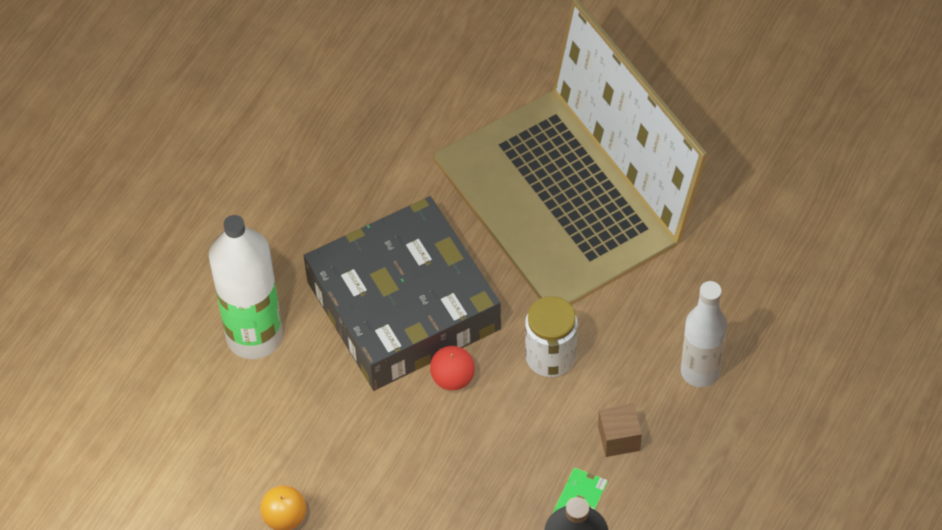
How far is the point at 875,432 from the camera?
361.3 centimetres

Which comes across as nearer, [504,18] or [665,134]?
[665,134]

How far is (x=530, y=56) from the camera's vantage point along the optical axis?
3.993 meters

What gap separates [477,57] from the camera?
399.5 cm

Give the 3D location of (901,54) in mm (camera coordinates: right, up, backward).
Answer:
(704, 344, -3981)

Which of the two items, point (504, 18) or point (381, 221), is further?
point (504, 18)

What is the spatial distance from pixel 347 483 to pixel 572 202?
59.3 centimetres

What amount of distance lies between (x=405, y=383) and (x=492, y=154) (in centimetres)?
43.1

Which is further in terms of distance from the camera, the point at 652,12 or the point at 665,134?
the point at 652,12

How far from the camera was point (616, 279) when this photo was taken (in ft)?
12.333

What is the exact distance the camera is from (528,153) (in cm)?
387.5

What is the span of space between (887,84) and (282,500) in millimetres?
1223

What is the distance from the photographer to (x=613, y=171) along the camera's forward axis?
3.855m

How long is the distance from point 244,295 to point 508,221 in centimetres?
48.4

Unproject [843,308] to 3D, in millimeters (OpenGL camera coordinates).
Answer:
(570, -66, -3728)

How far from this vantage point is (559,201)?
12.551 feet

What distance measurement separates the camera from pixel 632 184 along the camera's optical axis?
3.833 m
